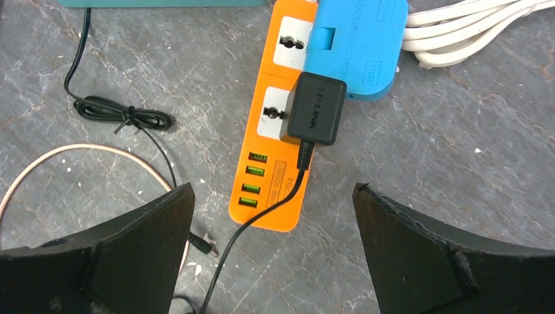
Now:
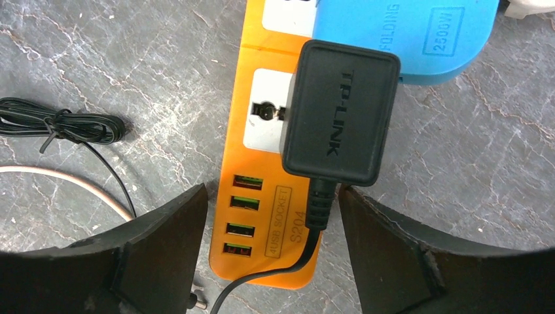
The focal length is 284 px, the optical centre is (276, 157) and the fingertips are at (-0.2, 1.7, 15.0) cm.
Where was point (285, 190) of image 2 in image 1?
[281, 163]
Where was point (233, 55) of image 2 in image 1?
[249, 78]
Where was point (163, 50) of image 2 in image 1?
[202, 71]
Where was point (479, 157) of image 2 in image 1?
[409, 155]
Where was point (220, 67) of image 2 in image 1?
[239, 85]
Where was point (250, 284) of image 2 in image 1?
[254, 227]
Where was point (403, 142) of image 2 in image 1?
[359, 142]
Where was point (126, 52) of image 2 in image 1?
[176, 71]
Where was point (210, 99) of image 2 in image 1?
[231, 106]
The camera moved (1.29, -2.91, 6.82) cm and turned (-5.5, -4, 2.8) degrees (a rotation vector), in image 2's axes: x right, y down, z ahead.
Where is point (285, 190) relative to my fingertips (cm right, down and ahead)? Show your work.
In image 1: (281, 163)
Lens distortion: small
With the camera's turn undone = (281, 163) rotated by (5.5, 4, -2.8) degrees = (301, 135)
Shift in y = 135 − 190 = -55 px
Pixels from centre = 135 − 157 = -22 px
Depth = (focal length × move down − pixels from centre × move ahead) ÷ shift = (284 × (-2.91) − (-22) × 6.82) ÷ (-55) = (-826.44 − (-150.04)) ÷ (-55) = -676.4 ÷ (-55) = 12.3 cm
Right of the camera = (x − centre x) × depth ÷ focal length = (285 − 276) × 12.3 ÷ 284 = 0.4 cm
Down from the camera = (y − centre y) × depth ÷ focal length = (190 − 157) × 12.3 ÷ 284 = 1.4 cm
Offset = (right, down, depth) − fingertips = (0.4, 1.4, 12.3) − (-0.2, 1.7, 15.0) = (0.6, -0.3, -2.7) cm
Between the fingers? no
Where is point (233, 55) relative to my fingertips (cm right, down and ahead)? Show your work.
In image 1: (249, 78)
Lens distortion: small
With the camera's turn undone = (249, 78) rotated by (5.5, 4, -2.8) degrees = (264, 49)
Shift in x = 264 − 233 = 31 px
Pixels from centre = 264 − 276 = -12 px
Depth = (focal length × move right − pixels from centre × move ahead) ÷ shift = (284 × 1.29 − (-12) × 6.82) ÷ 31 = (366.36 − (-81.84)) ÷ 31 = 448.2 ÷ 31 = 14.5 cm
Right of the camera = (x − centre x) × depth ÷ focal length = (233 − 276) × 14.5 ÷ 284 = -2.2 cm
Down from the camera = (y − centre y) × depth ÷ focal length = (55 − 157) × 14.5 ÷ 284 = -5.2 cm
Offset = (right, down, depth) − fingertips = (-2.2, -5.2, 14.5) − (-0.2, 1.7, 15.0) = (-2.0, -6.9, -0.5) cm
Between the fingers? no
